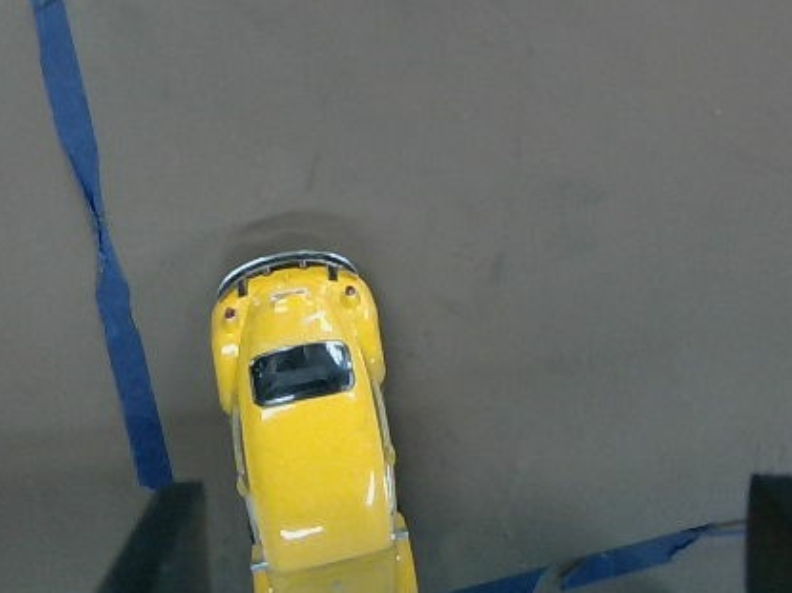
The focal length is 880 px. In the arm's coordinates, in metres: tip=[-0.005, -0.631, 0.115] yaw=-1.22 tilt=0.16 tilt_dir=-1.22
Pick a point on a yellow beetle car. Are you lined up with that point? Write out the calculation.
Yellow beetle car: pixel (298, 361)
Spot straight below the gripper: (387, 335)
Error right in the picture: about -0.029 m
Error up in the picture: about 0.003 m
Picture right, in the arm's axes = (cos(yaw), sin(yaw)) = (cos(-1.22), sin(-1.22)) = (0.344, -0.939)
Picture up, in the arm's axes = (-sin(yaw), cos(yaw)) = (0.939, 0.344)
Move = error right * picture right + error up * picture up = -0.029 * (0.344, -0.939) + 0.003 * (0.939, 0.344) = (-0.007, 0.028) m
Goal = tip + move = (-0.005, -0.631) + (-0.007, 0.028) = (-0.012, -0.603) m
Length of the move = sqrt((-0.007)^2 + 0.028^2) = 0.029 m
Lined up (within 0.02 m)? 0.029 >= 0.02, so no
